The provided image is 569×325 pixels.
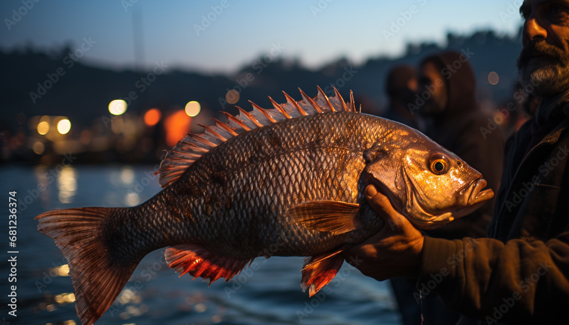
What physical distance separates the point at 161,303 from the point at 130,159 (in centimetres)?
3109

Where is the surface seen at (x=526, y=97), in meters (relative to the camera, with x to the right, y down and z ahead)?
(1.68, -0.45, 3.01)

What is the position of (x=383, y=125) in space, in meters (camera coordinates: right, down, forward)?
(0.45, -0.17, 2.00)

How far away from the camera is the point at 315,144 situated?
1985mm

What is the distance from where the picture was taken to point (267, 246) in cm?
195

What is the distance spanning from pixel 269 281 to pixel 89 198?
11.0 metres

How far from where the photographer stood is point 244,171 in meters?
2.00

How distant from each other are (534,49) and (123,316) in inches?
217

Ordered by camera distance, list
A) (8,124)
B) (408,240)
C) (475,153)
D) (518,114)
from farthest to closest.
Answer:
(8,124)
(518,114)
(475,153)
(408,240)

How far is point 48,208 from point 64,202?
4.78ft

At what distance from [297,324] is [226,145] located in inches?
161

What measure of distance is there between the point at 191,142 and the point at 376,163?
3.07 ft

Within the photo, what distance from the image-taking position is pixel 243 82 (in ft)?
25.8

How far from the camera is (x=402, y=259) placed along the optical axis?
6.02 ft

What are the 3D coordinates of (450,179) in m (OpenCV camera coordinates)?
(0.73, 0.08, 1.91)

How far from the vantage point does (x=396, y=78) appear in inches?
282

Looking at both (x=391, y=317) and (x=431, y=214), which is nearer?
(x=431, y=214)

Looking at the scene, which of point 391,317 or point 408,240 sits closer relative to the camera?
point 408,240

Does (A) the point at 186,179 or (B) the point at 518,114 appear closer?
(A) the point at 186,179

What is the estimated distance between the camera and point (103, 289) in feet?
6.93

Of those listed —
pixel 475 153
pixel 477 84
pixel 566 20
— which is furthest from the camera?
pixel 477 84

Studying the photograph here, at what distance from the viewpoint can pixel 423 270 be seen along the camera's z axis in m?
1.80

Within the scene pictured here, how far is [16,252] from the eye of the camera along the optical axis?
8195 millimetres
